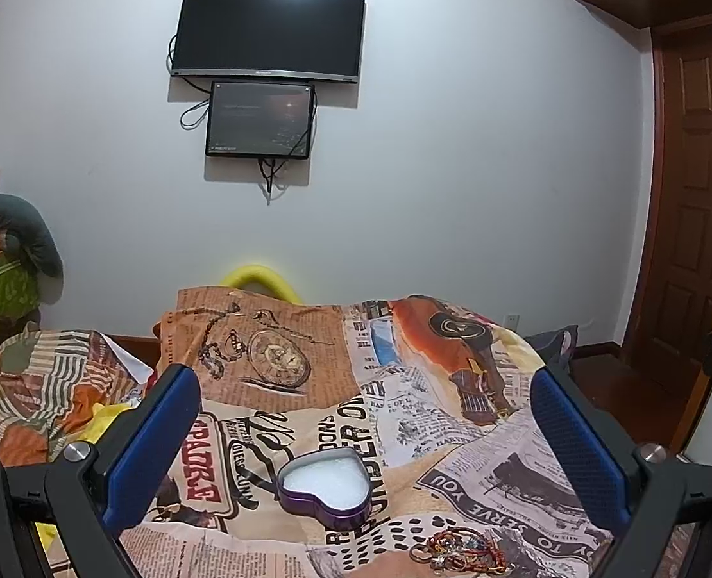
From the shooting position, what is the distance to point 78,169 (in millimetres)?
1291

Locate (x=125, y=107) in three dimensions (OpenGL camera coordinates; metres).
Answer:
(-0.940, 0.709, -1.267)

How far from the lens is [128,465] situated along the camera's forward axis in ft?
0.233

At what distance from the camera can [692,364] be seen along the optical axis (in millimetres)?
1419

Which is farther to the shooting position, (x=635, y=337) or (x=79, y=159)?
(x=635, y=337)

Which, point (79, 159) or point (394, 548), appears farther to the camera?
point (79, 159)

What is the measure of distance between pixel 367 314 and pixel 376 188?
722 millimetres

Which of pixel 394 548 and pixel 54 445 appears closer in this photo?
pixel 394 548

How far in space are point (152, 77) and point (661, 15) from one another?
2584mm

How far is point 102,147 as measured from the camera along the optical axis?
1.290m

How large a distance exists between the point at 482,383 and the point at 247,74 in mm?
1294

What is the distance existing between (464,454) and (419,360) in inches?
15.20

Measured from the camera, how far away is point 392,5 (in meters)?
1.339

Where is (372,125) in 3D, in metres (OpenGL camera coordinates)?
(0.067, 0.651, -1.482)

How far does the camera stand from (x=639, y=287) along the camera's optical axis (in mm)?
1859

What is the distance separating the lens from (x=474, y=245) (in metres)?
1.711

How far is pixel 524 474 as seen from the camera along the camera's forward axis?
410 mm

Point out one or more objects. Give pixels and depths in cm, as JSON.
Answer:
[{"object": "brown wooden door", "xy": [698, 222], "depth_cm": 140.5}, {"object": "bedspread", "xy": [300, 356], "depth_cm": 78.4}, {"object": "purple heart-shaped tin", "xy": [326, 491], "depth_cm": 37.4}, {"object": "dark television", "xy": [268, 29], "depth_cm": 122.8}, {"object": "smaller screen", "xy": [260, 119], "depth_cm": 132.8}]
